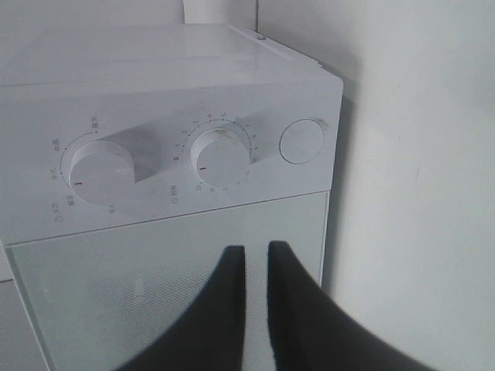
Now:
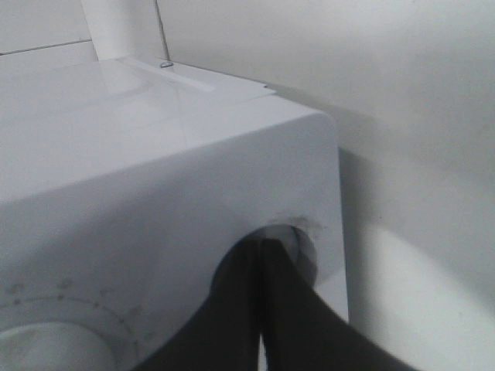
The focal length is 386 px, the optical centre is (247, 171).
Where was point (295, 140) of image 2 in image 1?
[325, 86]
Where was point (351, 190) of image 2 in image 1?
[346, 118]
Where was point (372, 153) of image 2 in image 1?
[358, 100]
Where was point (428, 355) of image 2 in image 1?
[362, 191]
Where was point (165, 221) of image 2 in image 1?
[271, 106]
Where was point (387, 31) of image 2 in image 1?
[371, 49]
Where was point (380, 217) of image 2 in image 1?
[355, 130]
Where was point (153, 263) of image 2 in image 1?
[264, 120]
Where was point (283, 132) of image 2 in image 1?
[321, 82]
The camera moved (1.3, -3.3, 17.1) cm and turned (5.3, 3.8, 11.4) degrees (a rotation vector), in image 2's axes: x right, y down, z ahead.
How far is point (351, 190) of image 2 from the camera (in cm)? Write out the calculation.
Same point in image 1: (346, 118)
Lens distortion: small
Corrected for the turn = (346, 118) rotated by (-5.3, -3.8, -11.4) degrees = (310, 139)
Shift in y = 139 - 190 = -51 px
Pixels from centre = 139 - 171 = -32 px
Depth = (focal length · move down - pixels from centre · move ahead) / shift = (386 · (-3.3) - (-32) · 17.1) / (-51) = (-1273.8 - (-547.2)) / (-51) = -726.6 / (-51) = 14.2 cm
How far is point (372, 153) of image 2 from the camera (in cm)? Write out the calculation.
Same point in image 1: (358, 100)
Lens distortion: small
Corrected for the turn = (358, 100) rotated by (-5.3, -3.8, -11.4) degrees = (317, 120)
Shift in x = 317 - 372 = -55 px
Pixels from centre = 317 - 247 = 70 px
Depth = (focal length · move right - pixels from centre · move ahead) / shift = (386 · 1.3 - 70 · 17.1) / (-55) = (501.8 - 1197) / (-55) = -695.2 / (-55) = 12.6 cm
